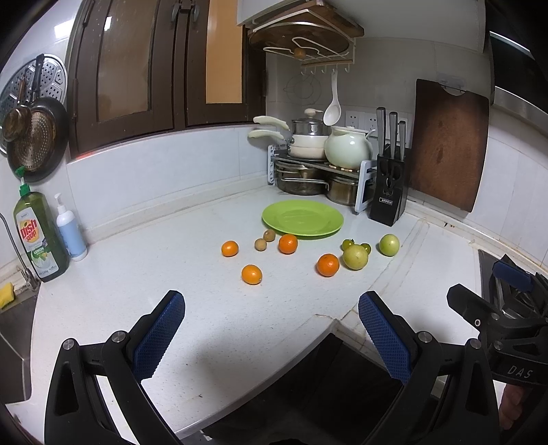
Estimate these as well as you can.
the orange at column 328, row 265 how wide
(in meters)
0.043 meters
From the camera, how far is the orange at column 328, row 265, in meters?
0.365 meters
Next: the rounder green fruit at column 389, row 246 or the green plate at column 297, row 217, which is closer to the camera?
the rounder green fruit
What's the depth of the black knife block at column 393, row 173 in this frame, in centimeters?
48.1 centimeters
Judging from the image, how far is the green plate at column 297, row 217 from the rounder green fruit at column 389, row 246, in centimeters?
26.6 centimeters
